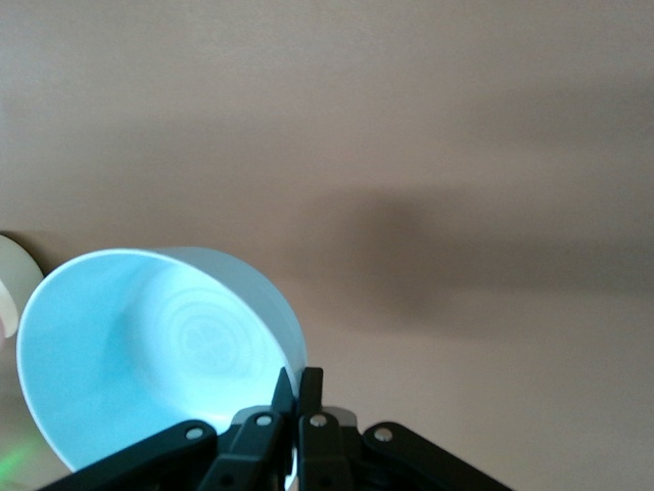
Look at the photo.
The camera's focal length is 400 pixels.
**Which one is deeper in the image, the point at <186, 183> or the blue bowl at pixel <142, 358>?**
The point at <186, 183>.

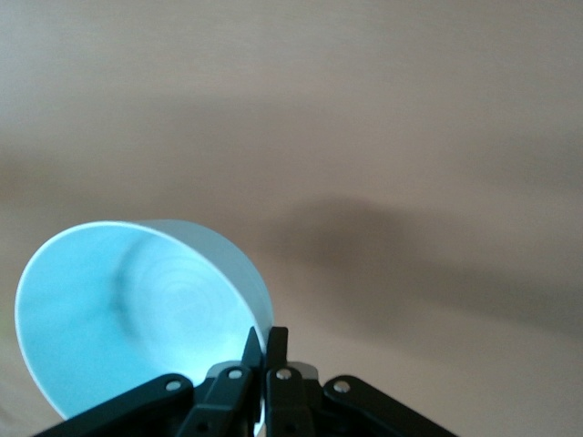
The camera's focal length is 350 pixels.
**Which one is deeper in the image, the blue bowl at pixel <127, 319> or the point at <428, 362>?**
The point at <428, 362>.

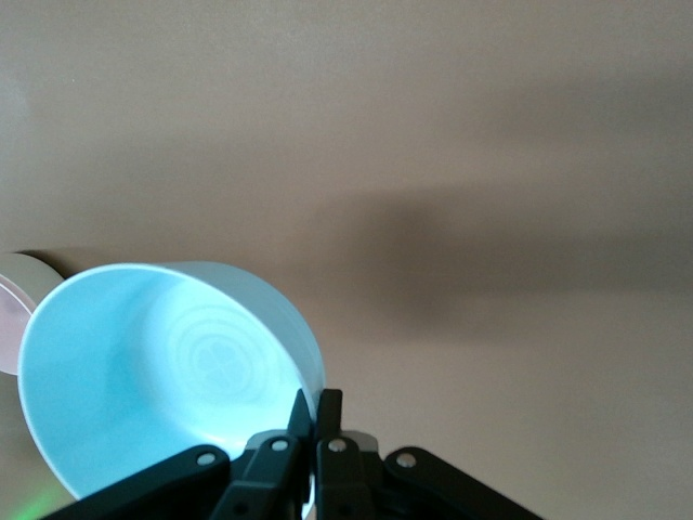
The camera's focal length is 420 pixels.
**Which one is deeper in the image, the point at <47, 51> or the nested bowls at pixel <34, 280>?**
The nested bowls at pixel <34, 280>.

